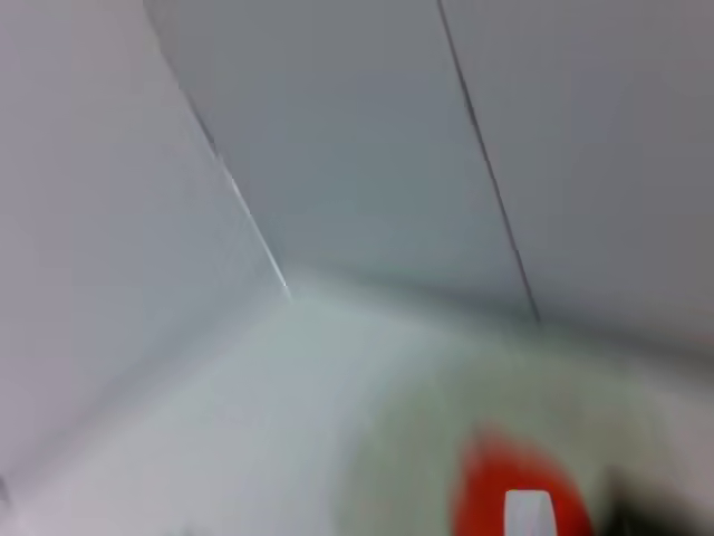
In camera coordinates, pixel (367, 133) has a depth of 66.7 centimetres.
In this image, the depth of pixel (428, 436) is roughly 53.1 centimetres.
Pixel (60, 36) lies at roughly 71.9 centimetres from the camera.
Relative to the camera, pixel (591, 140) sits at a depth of 51.0 centimetres.
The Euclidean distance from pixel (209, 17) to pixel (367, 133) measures 21.3 centimetres.
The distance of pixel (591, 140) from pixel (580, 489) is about 25.1 centimetres.
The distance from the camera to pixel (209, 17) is 71.0 centimetres.
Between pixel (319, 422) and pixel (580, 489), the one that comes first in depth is pixel (580, 489).
